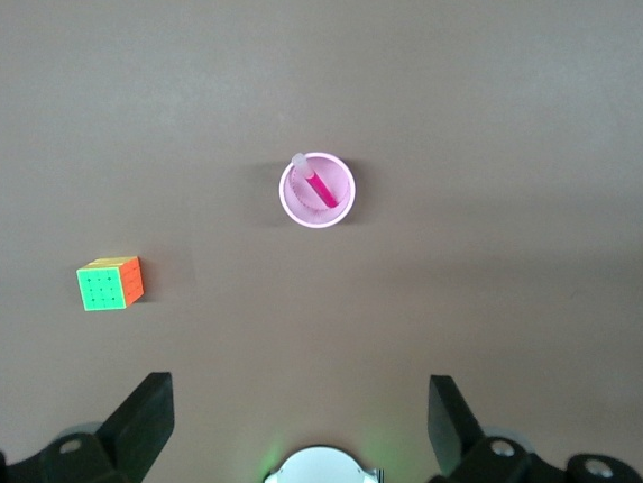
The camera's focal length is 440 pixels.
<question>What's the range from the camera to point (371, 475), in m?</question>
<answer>The camera is 0.709 metres from point (371, 475).</answer>
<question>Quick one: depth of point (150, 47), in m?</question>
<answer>0.581 metres from the camera.</answer>
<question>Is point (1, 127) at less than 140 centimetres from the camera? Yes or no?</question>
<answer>yes</answer>
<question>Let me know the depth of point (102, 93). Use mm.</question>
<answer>Its depth is about 598 millimetres.</answer>
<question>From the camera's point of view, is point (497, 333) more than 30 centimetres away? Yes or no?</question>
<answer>yes</answer>
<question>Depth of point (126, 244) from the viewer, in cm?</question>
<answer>That's 64.5 centimetres.</answer>
